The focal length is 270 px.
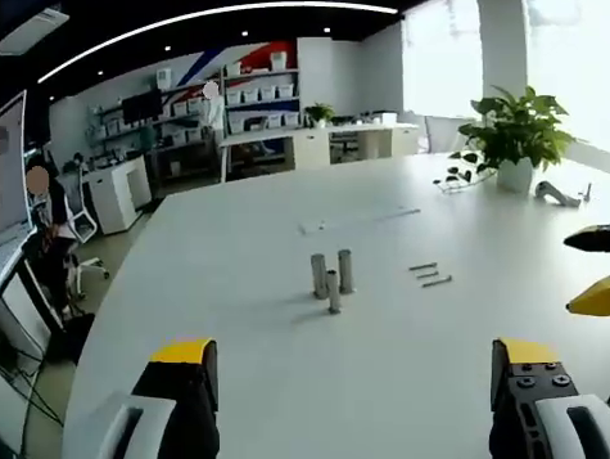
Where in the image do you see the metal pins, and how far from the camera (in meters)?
(333, 277), 0.335 meters

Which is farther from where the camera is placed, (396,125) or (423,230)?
(396,125)

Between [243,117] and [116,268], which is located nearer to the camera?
[116,268]

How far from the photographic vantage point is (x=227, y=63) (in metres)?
4.77

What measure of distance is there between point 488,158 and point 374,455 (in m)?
0.84

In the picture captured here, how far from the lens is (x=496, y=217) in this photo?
1.784 feet

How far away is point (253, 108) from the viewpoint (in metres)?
4.94

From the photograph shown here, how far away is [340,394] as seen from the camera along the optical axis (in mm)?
239

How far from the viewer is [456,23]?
239.8 centimetres

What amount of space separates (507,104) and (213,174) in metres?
4.92

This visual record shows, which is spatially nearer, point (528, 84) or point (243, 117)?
point (528, 84)

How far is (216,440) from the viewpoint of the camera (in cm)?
6.8

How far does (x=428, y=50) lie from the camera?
123.06 inches

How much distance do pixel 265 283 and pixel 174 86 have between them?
592.7 cm

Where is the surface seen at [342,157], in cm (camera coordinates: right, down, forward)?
(58.0, -115.0, 422.1)

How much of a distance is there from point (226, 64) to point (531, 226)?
568.8 cm

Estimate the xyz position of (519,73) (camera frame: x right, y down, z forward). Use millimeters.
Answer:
(2029, -1551, 1714)

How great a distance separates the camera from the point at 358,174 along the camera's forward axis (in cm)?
100.3
